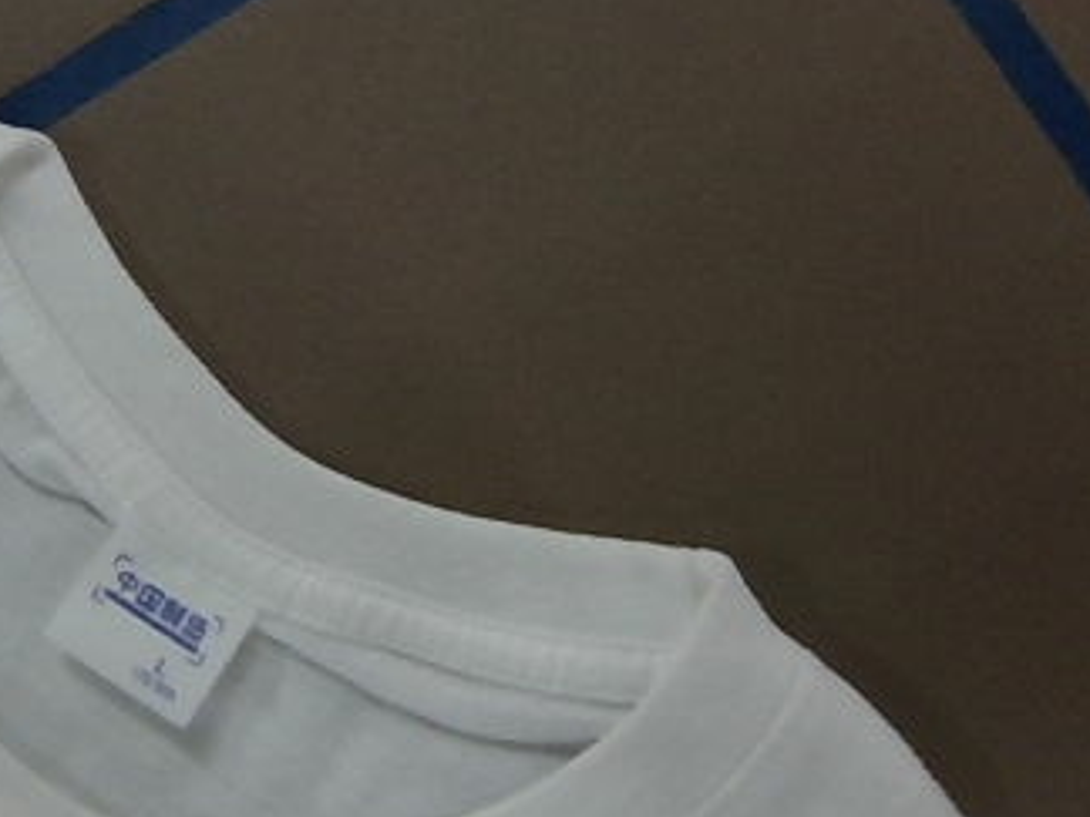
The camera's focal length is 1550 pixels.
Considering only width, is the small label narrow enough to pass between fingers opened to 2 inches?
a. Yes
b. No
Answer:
a.
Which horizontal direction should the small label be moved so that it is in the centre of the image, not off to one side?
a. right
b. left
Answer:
a.
